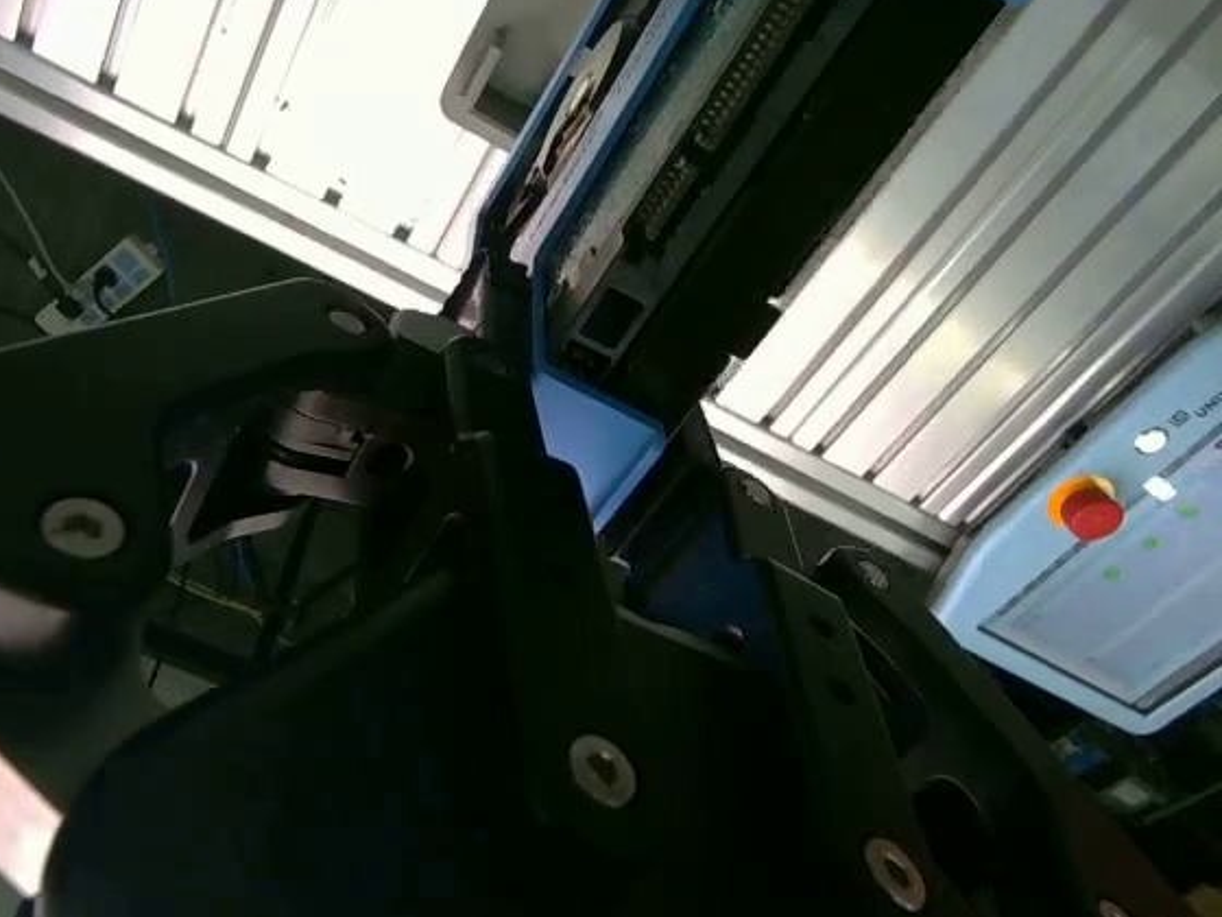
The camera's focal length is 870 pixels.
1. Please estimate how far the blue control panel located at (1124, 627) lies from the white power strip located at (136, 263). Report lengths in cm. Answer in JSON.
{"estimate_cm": 128.7}
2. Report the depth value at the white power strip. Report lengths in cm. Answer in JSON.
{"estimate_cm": 131.4}
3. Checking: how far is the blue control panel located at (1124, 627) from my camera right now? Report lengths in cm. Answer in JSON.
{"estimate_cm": 54.8}
